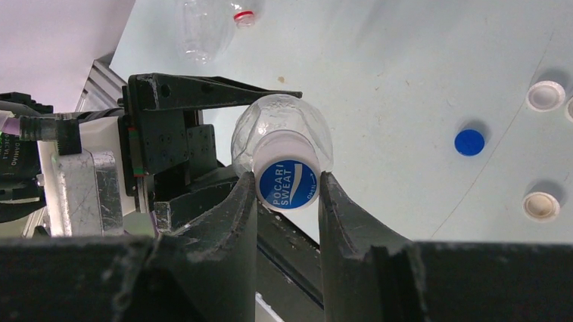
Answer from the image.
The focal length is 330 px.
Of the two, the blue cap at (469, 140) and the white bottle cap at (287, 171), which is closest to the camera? the white bottle cap
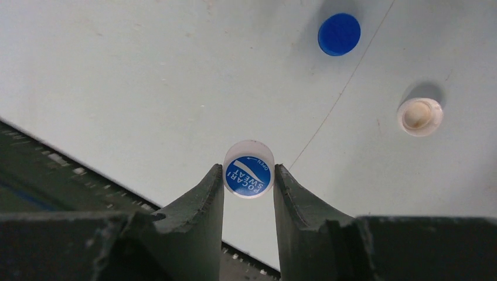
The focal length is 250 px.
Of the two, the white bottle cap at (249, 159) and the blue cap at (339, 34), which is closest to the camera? the white bottle cap
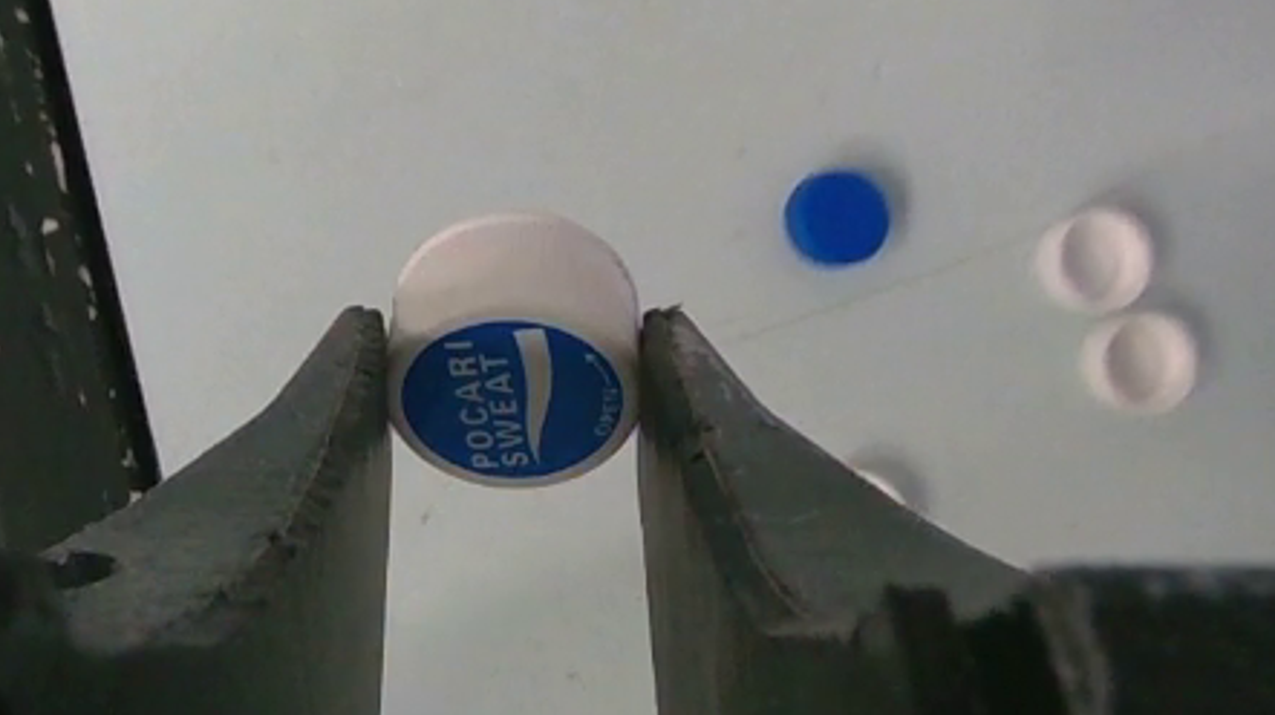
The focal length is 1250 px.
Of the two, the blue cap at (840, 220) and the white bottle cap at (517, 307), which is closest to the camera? the white bottle cap
